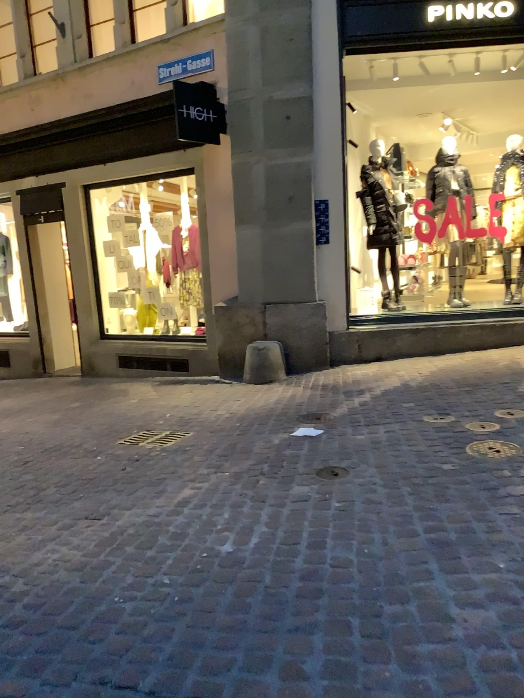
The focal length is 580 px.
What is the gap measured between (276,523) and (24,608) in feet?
3.51

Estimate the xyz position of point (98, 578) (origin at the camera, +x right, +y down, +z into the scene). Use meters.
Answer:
(-0.63, 0.92, 2.26)

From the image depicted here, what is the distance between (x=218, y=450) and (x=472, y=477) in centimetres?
162

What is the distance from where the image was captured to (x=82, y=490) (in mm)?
3287

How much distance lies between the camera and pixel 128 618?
1.96m

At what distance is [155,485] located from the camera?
3268 millimetres

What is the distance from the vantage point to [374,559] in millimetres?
2209

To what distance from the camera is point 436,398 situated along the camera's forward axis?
4434 millimetres

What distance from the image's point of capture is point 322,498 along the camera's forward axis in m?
2.85

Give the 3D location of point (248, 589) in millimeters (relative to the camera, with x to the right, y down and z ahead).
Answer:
(-45, 890, 2082)

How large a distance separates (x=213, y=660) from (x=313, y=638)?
31 centimetres

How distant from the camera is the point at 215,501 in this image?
295 cm

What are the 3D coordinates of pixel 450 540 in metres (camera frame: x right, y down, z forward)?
(0.75, 0.79, 2.29)

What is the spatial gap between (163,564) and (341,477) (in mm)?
1146

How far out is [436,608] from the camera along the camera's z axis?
1.86 meters

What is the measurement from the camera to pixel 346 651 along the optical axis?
1.70 metres
